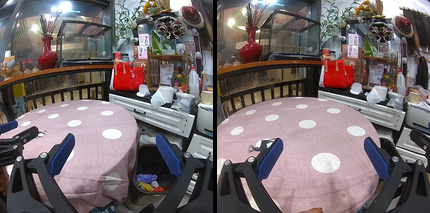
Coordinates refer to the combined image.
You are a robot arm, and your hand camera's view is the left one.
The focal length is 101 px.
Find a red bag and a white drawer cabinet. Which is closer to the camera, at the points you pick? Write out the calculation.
Red bag: pixel (126, 78), depth ≈ 82.5 cm
White drawer cabinet: pixel (158, 114), depth ≈ 62.1 cm
Compare the depths: 62.1 < 82.5
Closer to the camera: white drawer cabinet
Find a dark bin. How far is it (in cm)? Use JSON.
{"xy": [146, 157], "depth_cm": 52.8}
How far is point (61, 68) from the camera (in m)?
0.661
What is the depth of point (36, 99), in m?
1.019
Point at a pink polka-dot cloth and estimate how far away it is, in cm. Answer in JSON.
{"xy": [86, 129], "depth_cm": 38.5}
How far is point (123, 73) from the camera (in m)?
0.849
